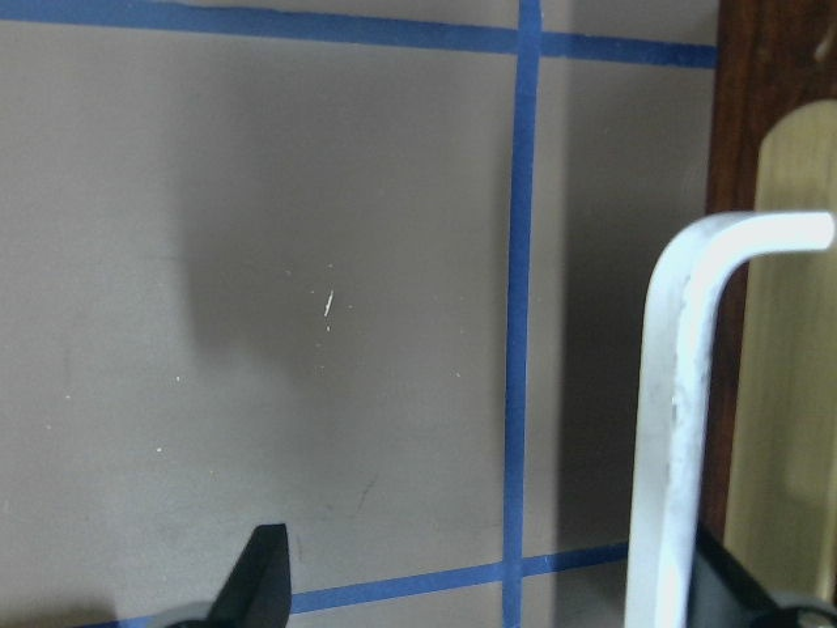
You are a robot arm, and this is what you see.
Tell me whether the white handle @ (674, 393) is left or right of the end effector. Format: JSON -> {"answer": "right"}
